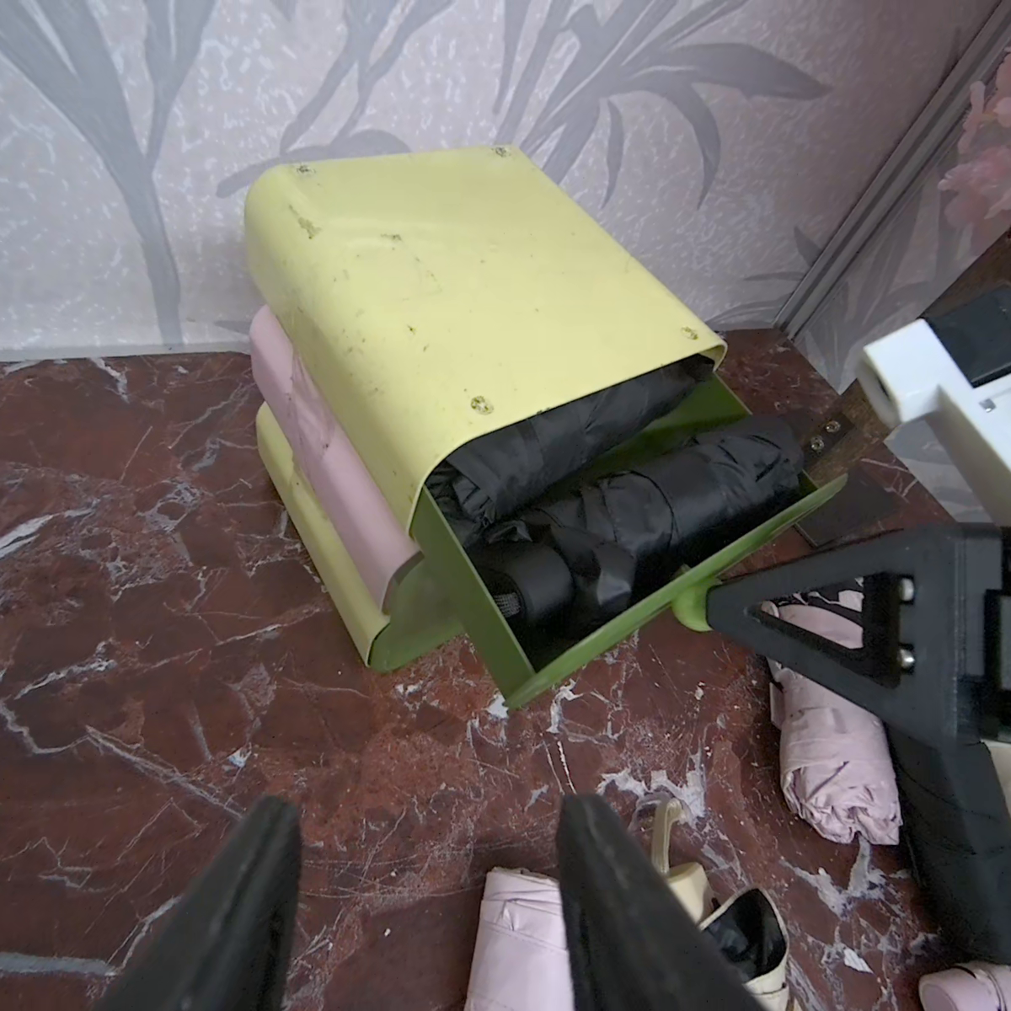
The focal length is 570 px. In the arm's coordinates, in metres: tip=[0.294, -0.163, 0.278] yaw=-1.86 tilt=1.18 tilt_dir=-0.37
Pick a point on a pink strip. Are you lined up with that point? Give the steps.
Pink strip: at (313, 436)
Spot straight below the gripper: (333, 951)
Gap right in the image ≈ -0.042 m
Gap up in the image ≈ 0.212 m
Image right, in the arm's axes = (cos(yaw), sin(yaw)) = (cos(-1.86), sin(-1.86)) = (-0.285, -0.958)
Image up, in the arm's axes = (-sin(yaw), cos(yaw)) = (0.958, -0.285)
Move = gap right · image right + gap up · image up = -0.042 · (-0.285, -0.958) + 0.212 · (0.958, -0.285) = (0.215, -0.020) m
New position = tip + move = (0.294, -0.163) + (0.215, -0.020) = (0.509, -0.183) m
Length of the move = √(0.215² + (-0.020)²) = 0.216 m
Lined up (within 0.02 m)? 0.216 ≥ 0.02, so no
